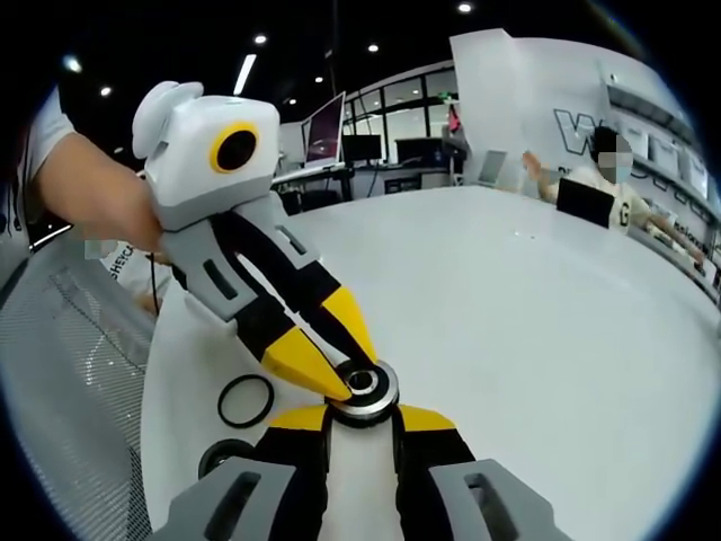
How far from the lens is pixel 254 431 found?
4.63 inches

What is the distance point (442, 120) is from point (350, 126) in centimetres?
170.8

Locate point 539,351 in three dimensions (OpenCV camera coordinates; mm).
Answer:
(142, 51, 149)

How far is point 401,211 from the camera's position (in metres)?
0.52

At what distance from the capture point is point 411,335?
0.18 m

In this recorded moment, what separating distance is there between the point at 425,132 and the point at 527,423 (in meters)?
3.38

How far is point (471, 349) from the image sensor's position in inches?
6.41

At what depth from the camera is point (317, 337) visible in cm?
19.1

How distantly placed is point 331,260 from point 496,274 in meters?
0.21

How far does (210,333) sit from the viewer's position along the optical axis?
0.20 metres

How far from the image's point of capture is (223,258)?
0.11m

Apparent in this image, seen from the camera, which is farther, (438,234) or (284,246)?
(438,234)

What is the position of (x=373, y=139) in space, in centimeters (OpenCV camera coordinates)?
(11.7, -155.5, 213.9)

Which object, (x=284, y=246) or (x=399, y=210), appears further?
(x=399, y=210)

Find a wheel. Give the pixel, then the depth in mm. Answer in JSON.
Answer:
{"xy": [367, 387], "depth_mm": 124}

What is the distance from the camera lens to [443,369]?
152 mm

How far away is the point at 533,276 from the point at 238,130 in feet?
1.05

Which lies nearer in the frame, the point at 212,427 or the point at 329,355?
the point at 212,427
